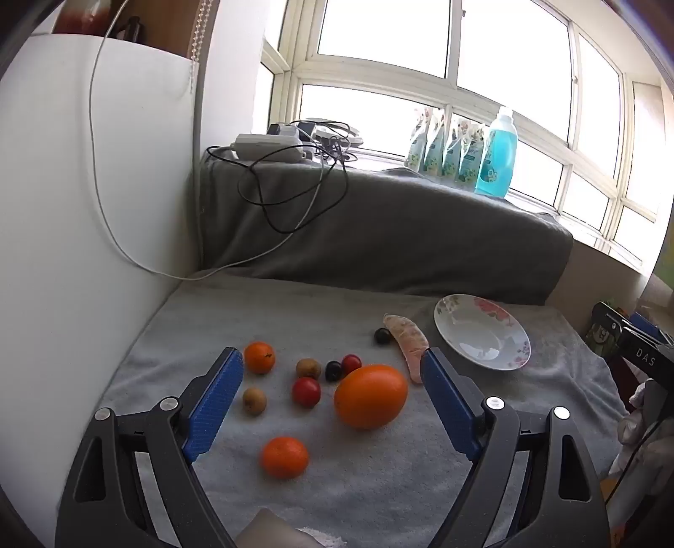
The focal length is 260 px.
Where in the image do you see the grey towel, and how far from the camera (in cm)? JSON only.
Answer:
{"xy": [379, 485], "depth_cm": 17.6}

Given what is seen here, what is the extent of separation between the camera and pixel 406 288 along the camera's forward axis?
1.596ft

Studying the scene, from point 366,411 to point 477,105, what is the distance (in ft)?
4.288

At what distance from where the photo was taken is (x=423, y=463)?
196mm

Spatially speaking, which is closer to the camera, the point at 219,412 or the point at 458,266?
the point at 219,412

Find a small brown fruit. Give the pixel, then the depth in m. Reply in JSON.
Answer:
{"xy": [309, 368], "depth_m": 0.275}

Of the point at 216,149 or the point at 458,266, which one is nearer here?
the point at 216,149

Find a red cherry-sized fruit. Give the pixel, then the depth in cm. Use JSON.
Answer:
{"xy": [306, 392], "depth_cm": 24.6}

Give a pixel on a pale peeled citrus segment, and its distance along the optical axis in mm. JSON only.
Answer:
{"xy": [409, 342], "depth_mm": 331}

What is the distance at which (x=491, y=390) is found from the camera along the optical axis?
0.910 ft

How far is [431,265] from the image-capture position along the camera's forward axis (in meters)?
0.466

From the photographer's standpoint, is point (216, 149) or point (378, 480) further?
point (216, 149)

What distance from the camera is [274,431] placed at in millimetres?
218

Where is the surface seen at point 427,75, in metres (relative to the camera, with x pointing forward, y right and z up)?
(0.816, 0.418, 0.900)

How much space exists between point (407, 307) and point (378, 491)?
0.303m

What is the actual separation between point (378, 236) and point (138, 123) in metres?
0.411

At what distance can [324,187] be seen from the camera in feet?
1.312

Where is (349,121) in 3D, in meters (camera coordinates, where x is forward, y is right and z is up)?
(1.011, 0.080, 0.717)

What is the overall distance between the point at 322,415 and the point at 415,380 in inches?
4.86

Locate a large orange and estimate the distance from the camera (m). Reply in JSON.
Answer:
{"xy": [371, 396], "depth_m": 0.212}

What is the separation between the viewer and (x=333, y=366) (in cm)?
28.7

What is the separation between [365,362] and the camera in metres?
0.315
